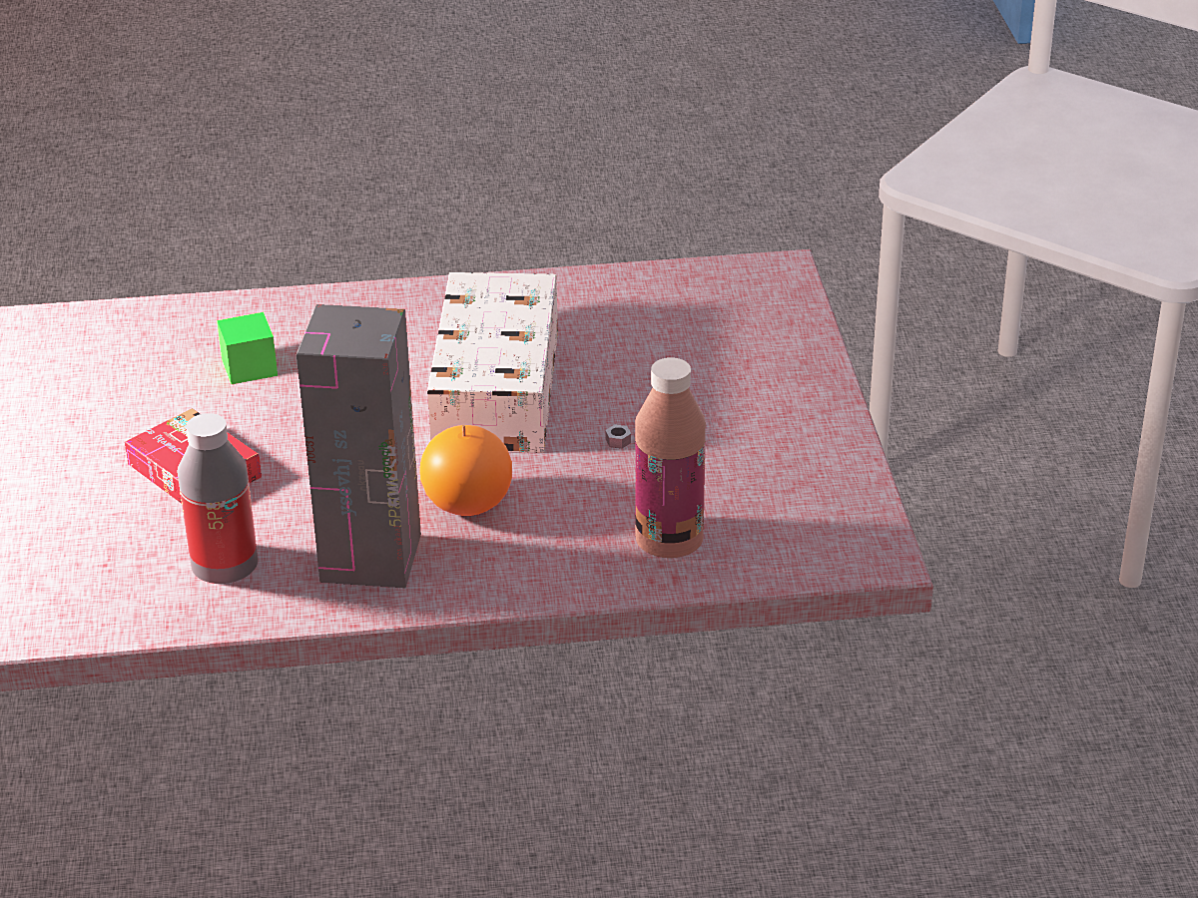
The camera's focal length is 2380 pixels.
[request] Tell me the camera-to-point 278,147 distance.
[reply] Approximately 4.01 m.
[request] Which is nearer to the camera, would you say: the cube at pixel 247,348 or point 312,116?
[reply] The cube at pixel 247,348.
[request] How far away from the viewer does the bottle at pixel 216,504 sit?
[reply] Approximately 1.82 m.
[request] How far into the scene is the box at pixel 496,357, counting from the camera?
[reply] Approximately 2.00 m.
